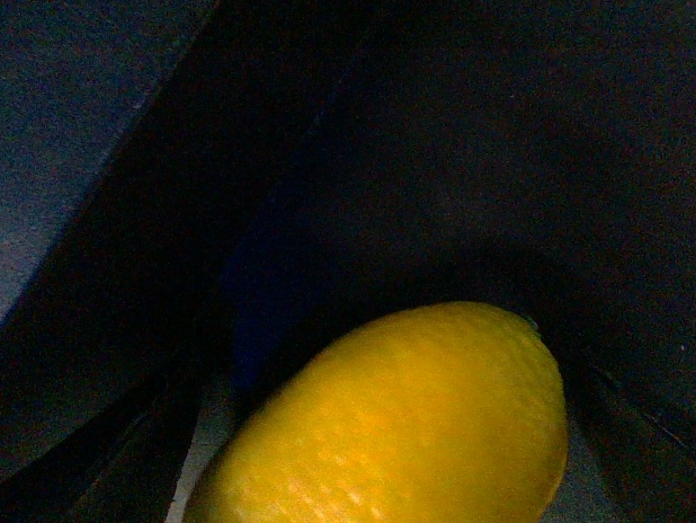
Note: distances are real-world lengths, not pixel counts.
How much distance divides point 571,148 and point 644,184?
0.021 metres

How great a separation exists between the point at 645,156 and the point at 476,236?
51mm

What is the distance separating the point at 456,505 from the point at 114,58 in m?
0.083

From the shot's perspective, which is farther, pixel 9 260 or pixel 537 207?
pixel 537 207

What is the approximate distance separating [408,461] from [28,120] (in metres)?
0.074

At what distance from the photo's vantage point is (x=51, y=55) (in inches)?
2.57

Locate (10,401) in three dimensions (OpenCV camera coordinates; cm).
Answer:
(-5.3, 2.2, 7.0)

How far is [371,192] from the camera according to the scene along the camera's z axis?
0.375 feet

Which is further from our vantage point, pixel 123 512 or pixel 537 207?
pixel 537 207

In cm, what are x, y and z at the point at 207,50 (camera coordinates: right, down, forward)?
(-2.1, -3.2, 6.8)

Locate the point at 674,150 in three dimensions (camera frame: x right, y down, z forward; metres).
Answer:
(0.087, -0.030, 0.118)

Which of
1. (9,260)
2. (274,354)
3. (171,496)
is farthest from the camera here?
(274,354)

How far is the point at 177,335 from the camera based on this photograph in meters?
0.106

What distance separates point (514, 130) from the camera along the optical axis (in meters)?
0.118

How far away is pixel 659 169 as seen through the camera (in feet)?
0.386

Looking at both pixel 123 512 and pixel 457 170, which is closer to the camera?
pixel 123 512

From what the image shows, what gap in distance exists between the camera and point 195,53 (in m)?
0.066

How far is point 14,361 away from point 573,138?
13.1 cm

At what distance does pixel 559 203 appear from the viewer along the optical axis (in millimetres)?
115

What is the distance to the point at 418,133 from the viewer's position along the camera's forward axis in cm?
11.7

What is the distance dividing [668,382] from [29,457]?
14.0 centimetres

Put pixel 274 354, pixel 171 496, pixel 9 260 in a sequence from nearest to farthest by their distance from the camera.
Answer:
pixel 9 260 < pixel 171 496 < pixel 274 354

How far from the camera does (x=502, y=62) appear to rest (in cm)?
12.1
